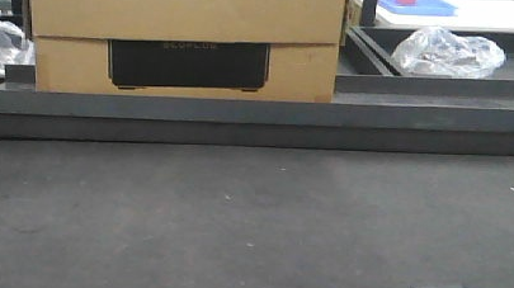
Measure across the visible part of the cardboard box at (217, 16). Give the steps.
True span ≈ 46.1 cm
Opposite edges: (27, 9), (343, 22)
Span in pixels = √((343 - 27)² + (22 - 9)²) = 316 px
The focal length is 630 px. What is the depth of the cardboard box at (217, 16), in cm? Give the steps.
Distance = focal length × true span / span in pixels = 630 × 46.1 / 316 = 91.9 cm
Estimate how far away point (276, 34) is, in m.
0.943
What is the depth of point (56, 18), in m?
0.924
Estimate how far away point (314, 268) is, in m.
0.688
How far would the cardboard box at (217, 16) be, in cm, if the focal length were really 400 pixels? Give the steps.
Distance = focal length × true span / span in pixels = 400 × 46.1 / 316 = 58.4 cm
